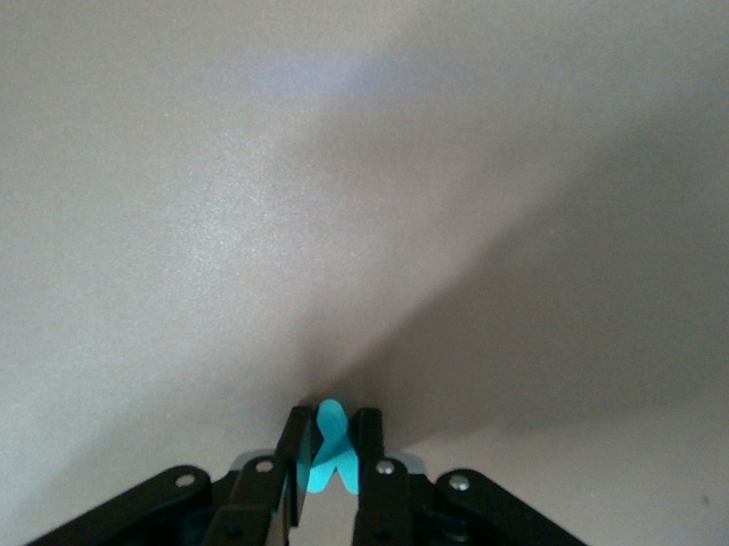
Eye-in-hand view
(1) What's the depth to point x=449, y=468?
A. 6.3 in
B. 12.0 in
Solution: A
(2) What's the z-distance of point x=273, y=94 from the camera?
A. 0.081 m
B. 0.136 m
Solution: B
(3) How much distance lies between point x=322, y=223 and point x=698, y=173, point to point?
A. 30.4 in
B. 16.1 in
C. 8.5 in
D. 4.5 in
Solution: D
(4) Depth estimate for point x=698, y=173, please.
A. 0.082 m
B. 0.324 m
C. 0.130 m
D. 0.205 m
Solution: C
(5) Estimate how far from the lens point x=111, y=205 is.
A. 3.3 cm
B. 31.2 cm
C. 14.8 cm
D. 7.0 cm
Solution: C
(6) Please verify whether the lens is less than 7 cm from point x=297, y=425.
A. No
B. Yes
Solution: A
